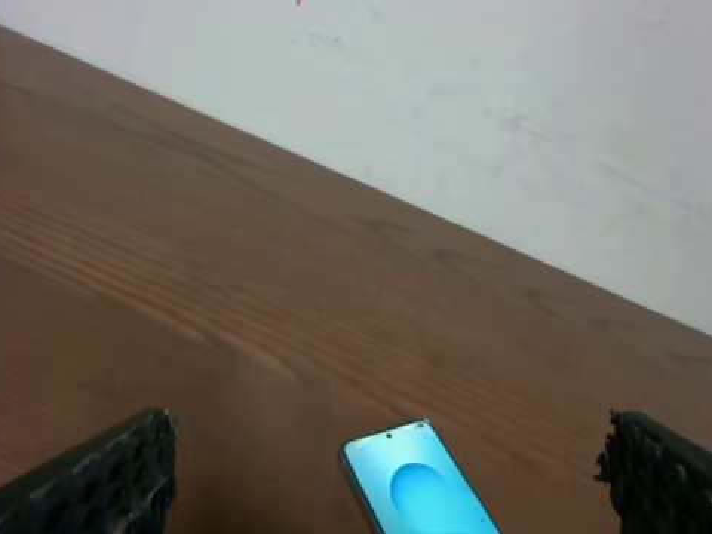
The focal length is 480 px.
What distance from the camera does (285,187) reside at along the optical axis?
1.752 ft

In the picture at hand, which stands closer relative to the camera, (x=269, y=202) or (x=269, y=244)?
(x=269, y=244)

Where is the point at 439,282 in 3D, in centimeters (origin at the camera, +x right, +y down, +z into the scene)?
(8.6, 1.6, 48.8)

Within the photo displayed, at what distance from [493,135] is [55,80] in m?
0.49

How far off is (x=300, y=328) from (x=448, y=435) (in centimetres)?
13.0

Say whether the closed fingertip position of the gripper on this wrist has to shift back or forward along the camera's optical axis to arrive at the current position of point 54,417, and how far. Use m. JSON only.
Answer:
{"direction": "forward", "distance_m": 0.153}

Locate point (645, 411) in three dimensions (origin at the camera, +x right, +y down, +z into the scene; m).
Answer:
(0.273, 0.136, 0.432)

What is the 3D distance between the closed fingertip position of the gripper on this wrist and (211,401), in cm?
21.5

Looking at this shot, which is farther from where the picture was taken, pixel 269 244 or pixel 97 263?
pixel 269 244

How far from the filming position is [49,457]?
233mm

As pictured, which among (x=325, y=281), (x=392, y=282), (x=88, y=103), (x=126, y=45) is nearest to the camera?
(x=325, y=281)

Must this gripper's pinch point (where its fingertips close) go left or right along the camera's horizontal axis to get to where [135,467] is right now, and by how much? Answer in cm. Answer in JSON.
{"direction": "left", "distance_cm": 4.4}

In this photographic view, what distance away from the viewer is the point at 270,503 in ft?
0.81

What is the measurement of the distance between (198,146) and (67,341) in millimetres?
308

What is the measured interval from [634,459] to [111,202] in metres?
0.42

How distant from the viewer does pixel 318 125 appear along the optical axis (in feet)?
1.96

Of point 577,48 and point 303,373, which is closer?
point 303,373

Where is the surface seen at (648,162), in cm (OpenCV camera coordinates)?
(34.6, -12.4, 54.3)

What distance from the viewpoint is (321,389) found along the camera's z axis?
321 millimetres

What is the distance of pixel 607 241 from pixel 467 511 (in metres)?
0.45

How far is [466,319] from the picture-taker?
0.45m

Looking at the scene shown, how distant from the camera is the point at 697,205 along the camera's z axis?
21.85 inches

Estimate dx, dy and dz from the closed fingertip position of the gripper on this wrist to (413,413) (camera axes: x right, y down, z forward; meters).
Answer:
(0.034, 0.067, 0.237)

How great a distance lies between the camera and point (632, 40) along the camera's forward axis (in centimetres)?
48.9

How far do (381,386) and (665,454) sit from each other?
276mm

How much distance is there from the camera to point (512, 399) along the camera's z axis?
1.242ft

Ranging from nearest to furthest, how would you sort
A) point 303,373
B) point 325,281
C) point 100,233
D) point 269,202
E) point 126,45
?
point 303,373, point 100,233, point 325,281, point 269,202, point 126,45
